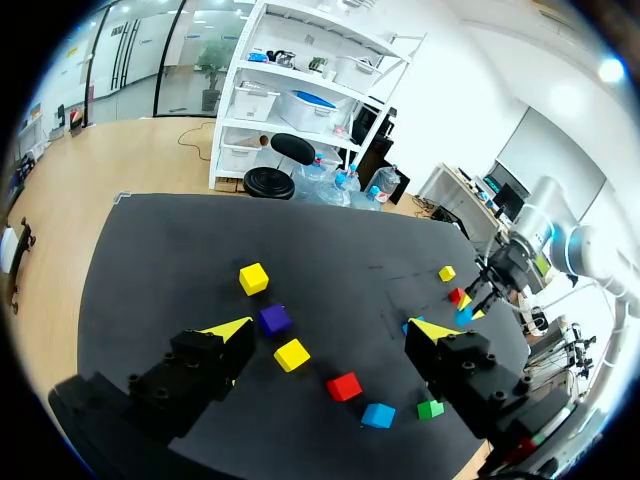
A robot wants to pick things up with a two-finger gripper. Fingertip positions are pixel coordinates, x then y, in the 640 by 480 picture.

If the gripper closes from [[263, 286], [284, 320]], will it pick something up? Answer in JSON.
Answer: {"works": false, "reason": "finger_hits_object"}

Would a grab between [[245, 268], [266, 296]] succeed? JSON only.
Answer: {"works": true}

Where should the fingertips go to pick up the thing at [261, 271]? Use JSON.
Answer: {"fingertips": [[240, 267], [260, 302]]}

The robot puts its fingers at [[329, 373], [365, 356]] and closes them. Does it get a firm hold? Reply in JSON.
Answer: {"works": false, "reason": "finger_hits_object"}

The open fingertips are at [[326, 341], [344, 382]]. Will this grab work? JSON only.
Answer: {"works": false, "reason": "finger_hits_object"}

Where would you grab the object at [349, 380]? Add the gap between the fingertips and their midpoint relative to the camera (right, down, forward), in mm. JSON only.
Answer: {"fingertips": [[320, 400], [358, 379]], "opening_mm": 64, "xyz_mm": [14, 191, 229]}

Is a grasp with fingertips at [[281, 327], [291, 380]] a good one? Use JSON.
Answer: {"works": false, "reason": "blocked"}

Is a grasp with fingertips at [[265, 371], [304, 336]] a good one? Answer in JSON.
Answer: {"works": true}

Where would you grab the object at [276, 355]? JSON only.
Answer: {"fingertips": [[272, 368], [304, 347]]}

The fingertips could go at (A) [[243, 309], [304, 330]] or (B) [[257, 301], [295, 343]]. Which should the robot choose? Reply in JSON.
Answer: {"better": "A", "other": "blocked"}

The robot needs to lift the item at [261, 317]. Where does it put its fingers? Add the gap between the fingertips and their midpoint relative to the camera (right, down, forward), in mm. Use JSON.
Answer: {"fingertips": [[248, 337], [296, 311]], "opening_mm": 79, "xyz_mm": [-75, 106, 259]}

